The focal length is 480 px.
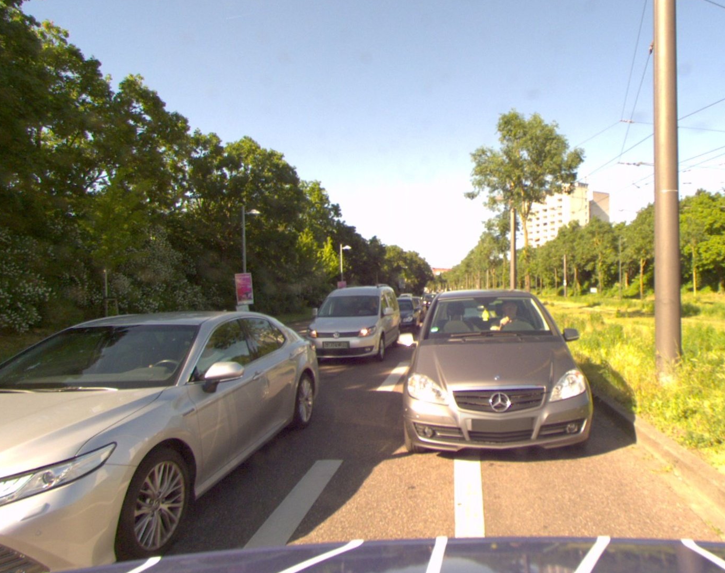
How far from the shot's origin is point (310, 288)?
48.3m

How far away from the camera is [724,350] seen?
942 cm

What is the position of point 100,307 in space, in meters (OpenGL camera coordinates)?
(-10.04, -0.85, -21.03)

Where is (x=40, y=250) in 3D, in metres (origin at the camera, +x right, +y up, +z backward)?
(-11.37, 1.27, -19.77)

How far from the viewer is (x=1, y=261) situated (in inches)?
719

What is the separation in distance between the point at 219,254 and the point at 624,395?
3137 centimetres

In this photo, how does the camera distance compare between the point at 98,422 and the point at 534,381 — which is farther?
the point at 534,381

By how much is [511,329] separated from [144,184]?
62.0 ft

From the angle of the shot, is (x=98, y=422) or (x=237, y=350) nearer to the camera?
(x=98, y=422)

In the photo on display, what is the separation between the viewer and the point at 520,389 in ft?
13.0

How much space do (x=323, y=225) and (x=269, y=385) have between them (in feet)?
174

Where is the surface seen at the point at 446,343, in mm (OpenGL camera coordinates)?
(1103, -715, -5896)

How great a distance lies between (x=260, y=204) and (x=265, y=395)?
28871 mm

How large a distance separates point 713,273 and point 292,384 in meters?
61.1

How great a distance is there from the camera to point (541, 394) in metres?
4.00

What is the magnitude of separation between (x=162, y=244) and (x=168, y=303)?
397cm

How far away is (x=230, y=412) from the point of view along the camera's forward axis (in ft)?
13.5

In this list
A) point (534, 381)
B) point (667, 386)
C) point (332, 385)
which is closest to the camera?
point (534, 381)

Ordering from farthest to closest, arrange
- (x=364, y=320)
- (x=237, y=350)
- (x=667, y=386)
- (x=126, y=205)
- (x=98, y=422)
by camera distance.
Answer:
(x=126, y=205), (x=364, y=320), (x=667, y=386), (x=237, y=350), (x=98, y=422)

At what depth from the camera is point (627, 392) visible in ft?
18.5

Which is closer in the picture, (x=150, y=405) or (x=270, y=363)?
(x=150, y=405)

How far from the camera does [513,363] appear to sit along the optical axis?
4416mm

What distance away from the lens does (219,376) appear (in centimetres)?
468
